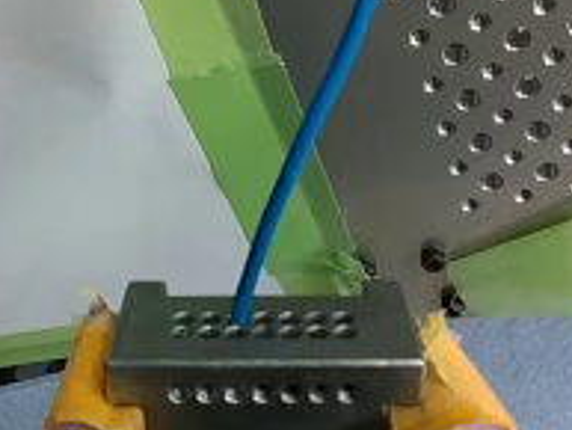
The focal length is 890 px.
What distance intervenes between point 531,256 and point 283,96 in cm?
12.3

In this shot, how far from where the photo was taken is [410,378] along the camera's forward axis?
11.5 centimetres

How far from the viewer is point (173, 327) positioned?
0.122m

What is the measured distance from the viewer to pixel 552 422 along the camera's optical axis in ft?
1.551

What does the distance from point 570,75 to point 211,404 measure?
23.3 cm

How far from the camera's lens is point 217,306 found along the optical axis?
0.127 meters

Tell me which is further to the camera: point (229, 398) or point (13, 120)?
point (13, 120)

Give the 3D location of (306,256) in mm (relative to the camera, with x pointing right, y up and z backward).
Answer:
(9, -18, -390)

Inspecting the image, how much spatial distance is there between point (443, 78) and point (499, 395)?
8.33 inches

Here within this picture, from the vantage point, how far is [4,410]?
1.558 ft

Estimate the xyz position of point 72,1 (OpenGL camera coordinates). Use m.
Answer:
(-0.075, 0.075, -0.312)

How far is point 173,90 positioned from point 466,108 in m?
0.108

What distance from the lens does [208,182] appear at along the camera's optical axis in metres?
0.366

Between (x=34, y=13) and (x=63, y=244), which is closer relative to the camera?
(x=34, y=13)

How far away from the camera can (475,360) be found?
1.482ft

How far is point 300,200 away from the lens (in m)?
0.366

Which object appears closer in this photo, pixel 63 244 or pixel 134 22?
pixel 134 22
